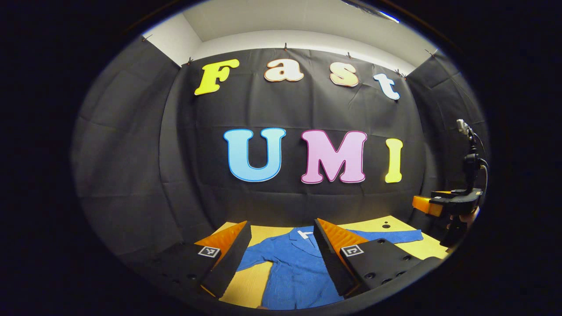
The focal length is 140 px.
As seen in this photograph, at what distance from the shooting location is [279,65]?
2.274 feet

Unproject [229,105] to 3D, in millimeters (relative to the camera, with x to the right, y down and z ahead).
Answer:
(-301, -374, 731)

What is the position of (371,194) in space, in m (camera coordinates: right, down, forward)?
(0.549, 0.227, 0.696)

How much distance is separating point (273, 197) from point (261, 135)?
392 mm

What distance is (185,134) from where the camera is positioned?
0.748m

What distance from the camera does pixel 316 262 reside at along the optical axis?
393 mm

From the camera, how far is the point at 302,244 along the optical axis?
555 mm

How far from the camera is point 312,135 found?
708 millimetres

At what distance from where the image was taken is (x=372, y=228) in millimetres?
610

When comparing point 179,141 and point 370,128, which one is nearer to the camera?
point 370,128

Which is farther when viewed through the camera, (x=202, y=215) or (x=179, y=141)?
(x=202, y=215)

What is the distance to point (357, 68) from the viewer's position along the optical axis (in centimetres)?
62.5

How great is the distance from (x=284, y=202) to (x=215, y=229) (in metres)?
0.595

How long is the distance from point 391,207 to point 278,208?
2.547ft

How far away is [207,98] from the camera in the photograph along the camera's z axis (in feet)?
2.423

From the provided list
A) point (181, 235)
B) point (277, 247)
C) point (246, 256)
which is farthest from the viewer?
point (181, 235)

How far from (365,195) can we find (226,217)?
2.927 feet
